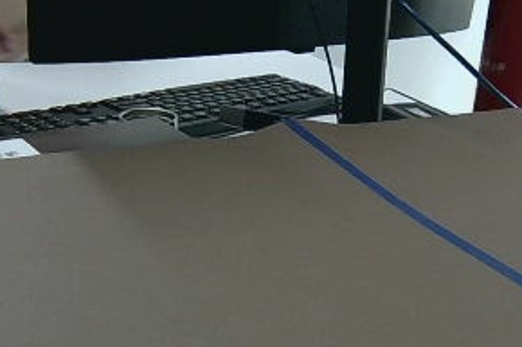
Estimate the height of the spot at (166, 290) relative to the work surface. 0.0 inches
